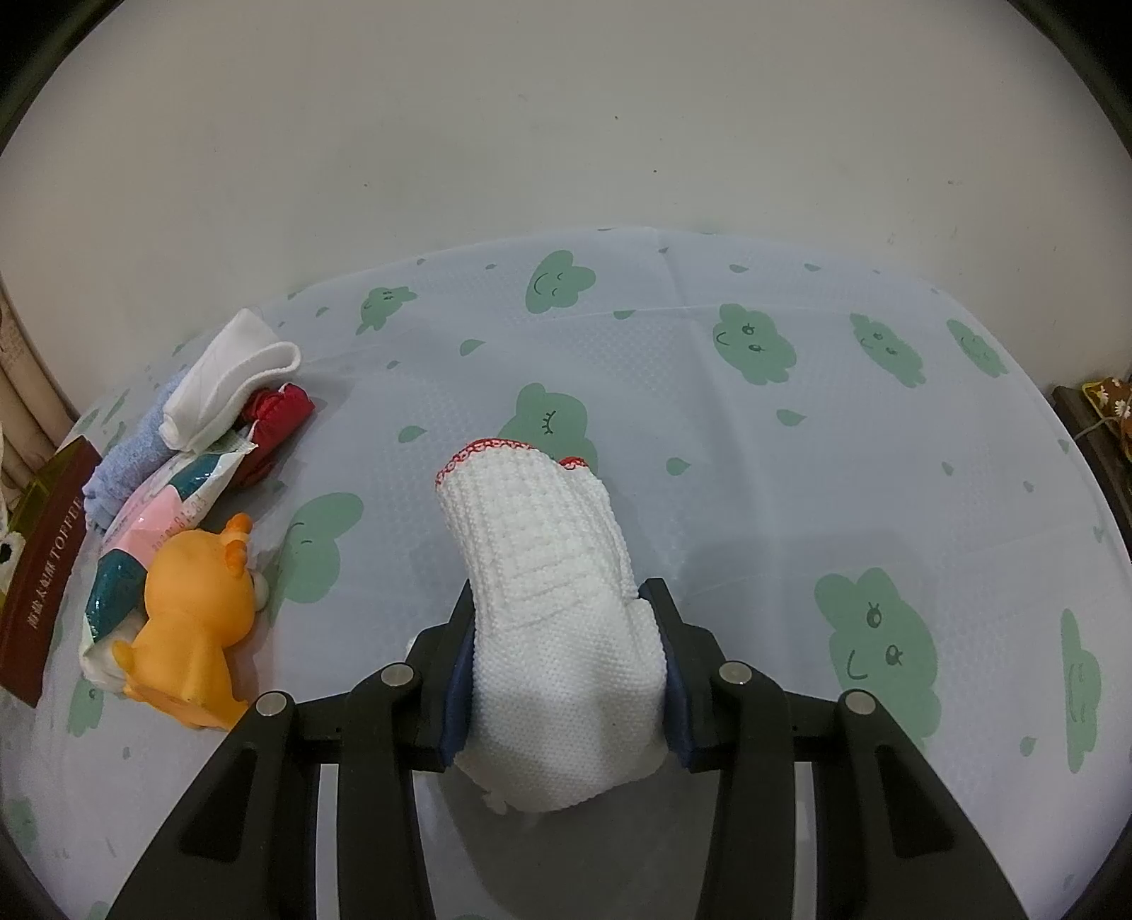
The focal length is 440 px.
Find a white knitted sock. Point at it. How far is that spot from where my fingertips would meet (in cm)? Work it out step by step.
Where the fingertips would meet: at (571, 597), depth: about 12.9 cm
White knitted sock: at (545, 566), depth: about 9.3 cm
Forward = object depth - fingertip depth = 9.3 - 12.9 = -3.6 cm
Right of the fingertips: about -0.6 cm
Down from the fingertips: about -1.7 cm
Distance = sqrt(forward^2 + right^2 + down^2) = sqrt((-3.6)^2 + (-0.6)^2 + (-1.7)^2) = 4.0 cm
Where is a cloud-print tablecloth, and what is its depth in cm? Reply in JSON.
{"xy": [778, 439], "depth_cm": 14.5}
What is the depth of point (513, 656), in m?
0.081
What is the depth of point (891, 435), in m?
0.140
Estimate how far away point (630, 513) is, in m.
0.132
